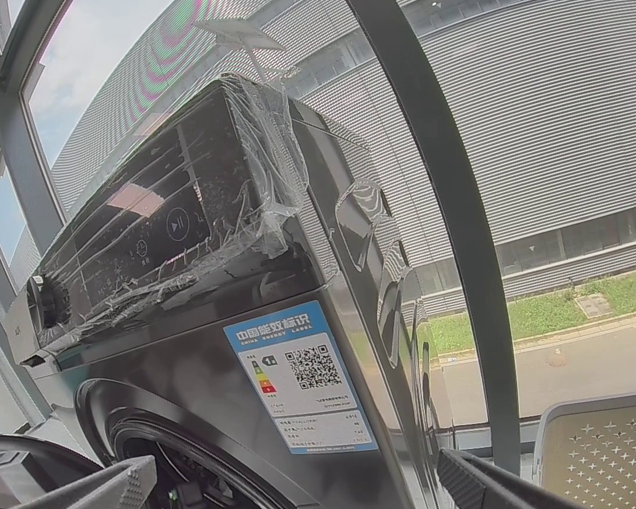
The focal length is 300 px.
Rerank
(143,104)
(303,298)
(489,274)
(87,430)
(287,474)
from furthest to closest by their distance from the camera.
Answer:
1. (143,104)
2. (489,274)
3. (87,430)
4. (287,474)
5. (303,298)

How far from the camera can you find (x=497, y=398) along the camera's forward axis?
536mm

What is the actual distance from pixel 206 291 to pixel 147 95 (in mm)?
971

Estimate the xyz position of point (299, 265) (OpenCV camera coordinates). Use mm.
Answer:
(-9, 6, 155)

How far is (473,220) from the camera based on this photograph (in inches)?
19.02

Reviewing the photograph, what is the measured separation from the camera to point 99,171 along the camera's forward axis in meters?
1.00

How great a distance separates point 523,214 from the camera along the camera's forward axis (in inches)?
22.83

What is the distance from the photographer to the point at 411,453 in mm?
191

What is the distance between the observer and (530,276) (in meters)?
0.61

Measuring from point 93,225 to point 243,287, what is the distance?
0.14 meters

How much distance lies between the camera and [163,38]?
2.491 feet

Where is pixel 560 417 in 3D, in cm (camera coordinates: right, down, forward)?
(40.3, 24.6, 37.3)

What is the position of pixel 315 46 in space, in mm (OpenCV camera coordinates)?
(0, -480, 640)

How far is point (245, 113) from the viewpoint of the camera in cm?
14.7

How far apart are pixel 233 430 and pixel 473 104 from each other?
26.80 inches

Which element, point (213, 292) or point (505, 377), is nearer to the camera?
point (213, 292)

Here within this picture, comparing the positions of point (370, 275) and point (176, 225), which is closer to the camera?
point (176, 225)

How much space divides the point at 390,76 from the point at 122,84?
35.97 inches

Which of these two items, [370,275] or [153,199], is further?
[370,275]

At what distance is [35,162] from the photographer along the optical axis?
3.579 feet

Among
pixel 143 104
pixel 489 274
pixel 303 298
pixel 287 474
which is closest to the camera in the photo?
pixel 303 298

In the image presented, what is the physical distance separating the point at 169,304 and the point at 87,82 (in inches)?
50.56

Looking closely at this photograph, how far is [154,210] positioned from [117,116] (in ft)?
3.44
